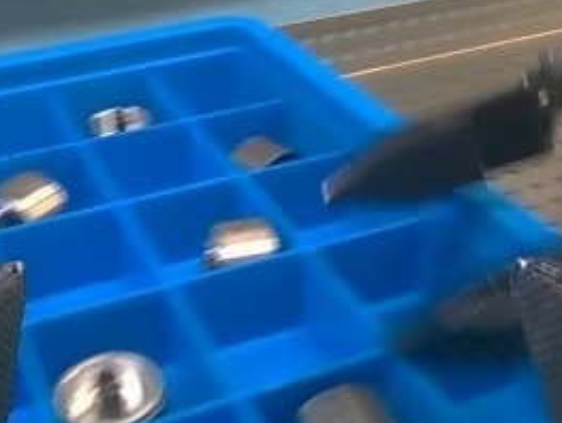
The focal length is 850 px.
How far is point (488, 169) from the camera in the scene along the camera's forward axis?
0.30 meters

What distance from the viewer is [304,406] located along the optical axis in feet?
0.83

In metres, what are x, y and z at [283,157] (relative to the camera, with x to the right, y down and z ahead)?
(0.000, -0.023, 0.362)

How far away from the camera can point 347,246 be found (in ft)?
1.00

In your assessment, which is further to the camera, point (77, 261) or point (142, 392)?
point (77, 261)

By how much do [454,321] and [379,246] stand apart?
0.05 metres

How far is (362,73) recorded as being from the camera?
0.52 meters

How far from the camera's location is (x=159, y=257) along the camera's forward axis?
327 millimetres

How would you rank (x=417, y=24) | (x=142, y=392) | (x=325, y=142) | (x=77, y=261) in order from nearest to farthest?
1. (x=142, y=392)
2. (x=77, y=261)
3. (x=325, y=142)
4. (x=417, y=24)

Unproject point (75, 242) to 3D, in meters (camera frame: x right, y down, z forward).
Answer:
(-0.078, 0.012, 0.315)

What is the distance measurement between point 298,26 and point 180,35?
89 mm

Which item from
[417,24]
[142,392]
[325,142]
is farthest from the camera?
[417,24]

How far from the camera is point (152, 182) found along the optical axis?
374 millimetres

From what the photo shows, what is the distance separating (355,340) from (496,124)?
0.09m

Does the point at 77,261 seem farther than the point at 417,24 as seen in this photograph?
No

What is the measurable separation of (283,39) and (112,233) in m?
0.15

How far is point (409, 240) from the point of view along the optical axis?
0.32 metres

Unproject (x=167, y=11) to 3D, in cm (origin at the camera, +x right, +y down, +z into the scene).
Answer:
(-8.2, -14.5, 60.5)

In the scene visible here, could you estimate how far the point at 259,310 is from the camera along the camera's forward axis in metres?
0.30

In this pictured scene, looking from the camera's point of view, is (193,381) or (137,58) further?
(137,58)

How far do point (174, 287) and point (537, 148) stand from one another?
133 millimetres

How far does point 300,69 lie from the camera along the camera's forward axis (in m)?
0.40

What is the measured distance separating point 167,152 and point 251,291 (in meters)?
0.11
